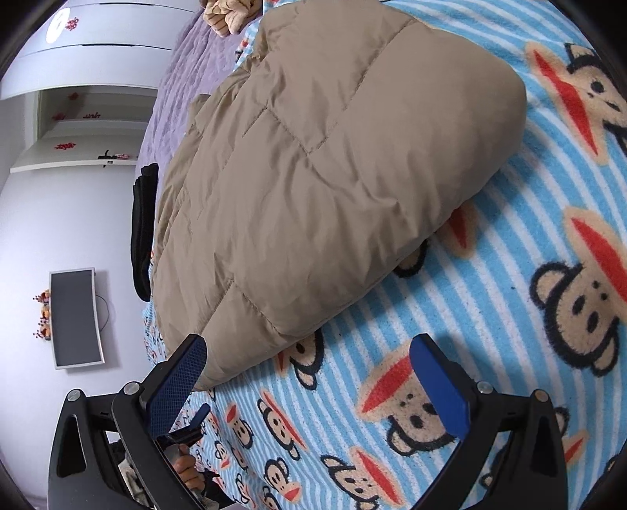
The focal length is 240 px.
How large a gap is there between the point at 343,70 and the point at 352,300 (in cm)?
12.9

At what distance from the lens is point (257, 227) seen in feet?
0.476

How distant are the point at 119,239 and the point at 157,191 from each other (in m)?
1.419

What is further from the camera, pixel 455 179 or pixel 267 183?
pixel 267 183

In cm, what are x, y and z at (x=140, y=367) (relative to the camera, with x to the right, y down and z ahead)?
(-119.1, 71.5, 131.7)

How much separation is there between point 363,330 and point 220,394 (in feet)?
0.956

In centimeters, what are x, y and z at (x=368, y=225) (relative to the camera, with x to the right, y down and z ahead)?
(2.7, -1.9, 10.3)

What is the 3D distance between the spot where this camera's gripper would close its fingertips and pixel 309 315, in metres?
0.012

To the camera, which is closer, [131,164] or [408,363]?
[408,363]

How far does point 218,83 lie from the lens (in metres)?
0.330

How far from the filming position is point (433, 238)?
0.371 feet

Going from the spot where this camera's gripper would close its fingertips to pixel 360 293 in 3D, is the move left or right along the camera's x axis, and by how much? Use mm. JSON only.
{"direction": "right", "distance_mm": 25}

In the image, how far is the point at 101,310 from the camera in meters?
1.279

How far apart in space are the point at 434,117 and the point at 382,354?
5.08 inches

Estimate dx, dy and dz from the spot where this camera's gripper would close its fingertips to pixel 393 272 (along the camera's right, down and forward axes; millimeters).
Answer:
(48, -34, 2)

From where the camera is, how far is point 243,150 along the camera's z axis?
15.3 cm

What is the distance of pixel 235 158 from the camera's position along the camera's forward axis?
0.161 metres

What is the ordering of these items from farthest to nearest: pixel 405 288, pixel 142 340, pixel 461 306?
pixel 142 340 → pixel 405 288 → pixel 461 306

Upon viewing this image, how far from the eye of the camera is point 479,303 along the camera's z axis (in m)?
0.096

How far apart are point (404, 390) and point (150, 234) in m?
0.830

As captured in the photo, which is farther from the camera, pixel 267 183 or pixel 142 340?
pixel 142 340

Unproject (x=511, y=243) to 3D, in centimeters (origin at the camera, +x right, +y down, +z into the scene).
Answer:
(9.6, -1.1, 8.2)

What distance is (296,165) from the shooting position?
0.121 meters

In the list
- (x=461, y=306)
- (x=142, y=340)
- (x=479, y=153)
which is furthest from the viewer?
(x=142, y=340)

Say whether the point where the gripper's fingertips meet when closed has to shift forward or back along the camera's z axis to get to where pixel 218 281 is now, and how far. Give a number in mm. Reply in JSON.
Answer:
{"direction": "forward", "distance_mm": 57}

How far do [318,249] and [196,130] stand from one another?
0.757 ft

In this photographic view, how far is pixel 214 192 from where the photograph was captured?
0.189 meters
